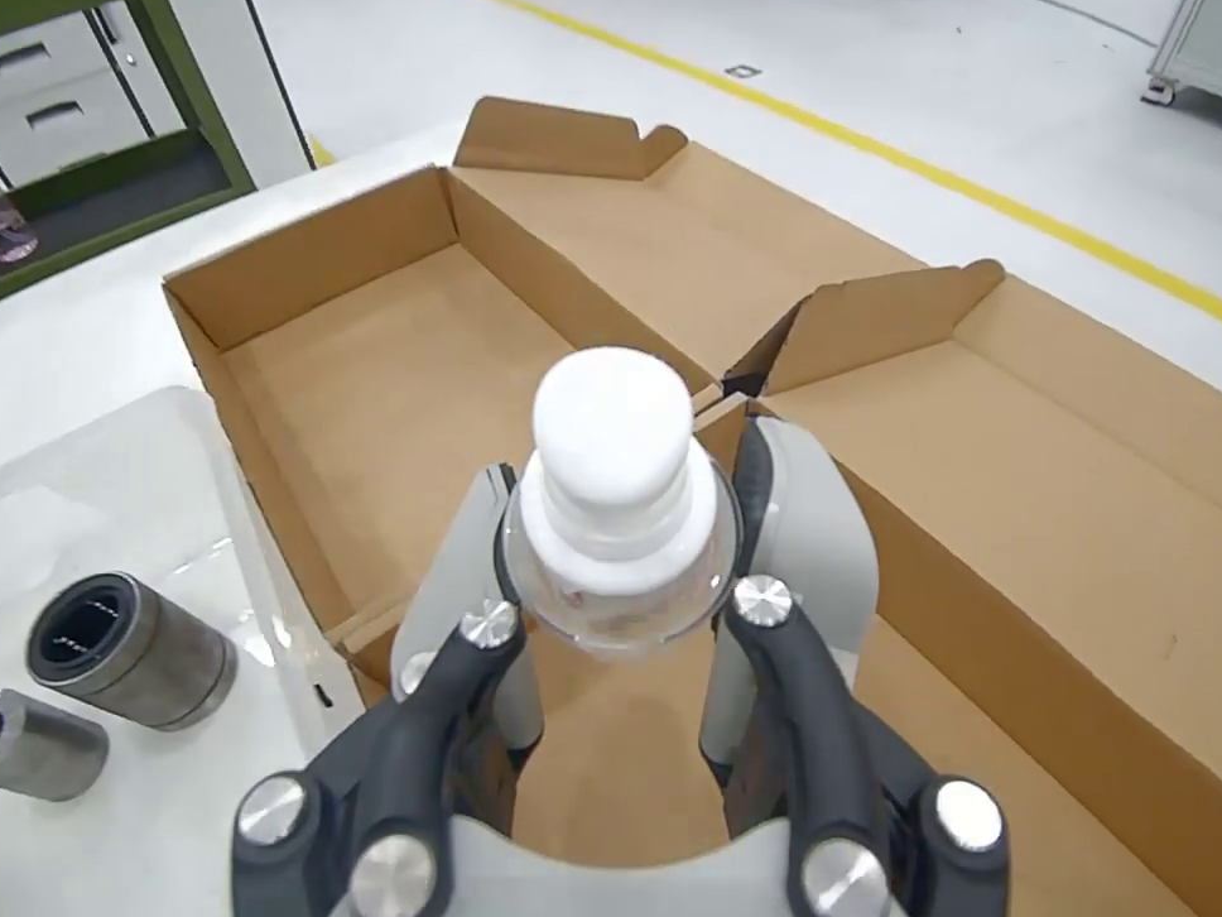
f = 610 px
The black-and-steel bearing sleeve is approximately 55 mm in width.
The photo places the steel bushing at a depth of 237 mm.
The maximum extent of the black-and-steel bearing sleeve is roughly 83 mm.
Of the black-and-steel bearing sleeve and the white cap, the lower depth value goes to the white cap.
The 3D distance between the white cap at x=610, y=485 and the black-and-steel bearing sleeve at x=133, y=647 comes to 274 mm.
